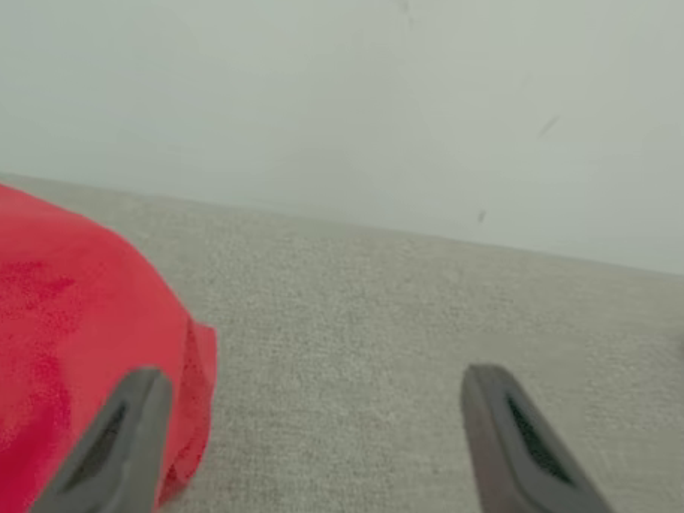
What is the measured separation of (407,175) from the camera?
2.019 ft

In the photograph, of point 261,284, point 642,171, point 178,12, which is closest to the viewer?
point 261,284

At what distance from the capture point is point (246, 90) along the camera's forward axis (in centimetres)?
55.9

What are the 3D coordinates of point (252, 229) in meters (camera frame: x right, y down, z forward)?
(-0.039, -0.011, 0.321)

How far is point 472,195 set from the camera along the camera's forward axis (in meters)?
0.633

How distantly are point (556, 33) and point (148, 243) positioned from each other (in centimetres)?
40.4

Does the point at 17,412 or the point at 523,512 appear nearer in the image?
the point at 523,512

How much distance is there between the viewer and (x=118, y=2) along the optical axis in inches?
20.12

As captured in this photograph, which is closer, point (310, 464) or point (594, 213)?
point (310, 464)

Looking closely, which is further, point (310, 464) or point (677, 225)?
point (677, 225)

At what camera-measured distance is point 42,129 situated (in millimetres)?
548

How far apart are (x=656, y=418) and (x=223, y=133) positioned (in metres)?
0.402

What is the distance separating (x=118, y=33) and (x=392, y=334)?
364 millimetres

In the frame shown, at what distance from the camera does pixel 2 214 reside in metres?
0.176

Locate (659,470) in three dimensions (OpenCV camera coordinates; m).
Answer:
(0.099, 0.067, 0.233)

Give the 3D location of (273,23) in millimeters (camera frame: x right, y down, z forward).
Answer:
(-50, -168, 536)

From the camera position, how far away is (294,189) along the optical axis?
606mm

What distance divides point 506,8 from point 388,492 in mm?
451

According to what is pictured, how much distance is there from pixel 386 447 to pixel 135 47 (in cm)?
41.1

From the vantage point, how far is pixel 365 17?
1.789ft

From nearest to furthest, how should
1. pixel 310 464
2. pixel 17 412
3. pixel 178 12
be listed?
pixel 17 412, pixel 310 464, pixel 178 12

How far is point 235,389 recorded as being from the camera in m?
0.218

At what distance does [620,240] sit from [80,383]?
60.7cm
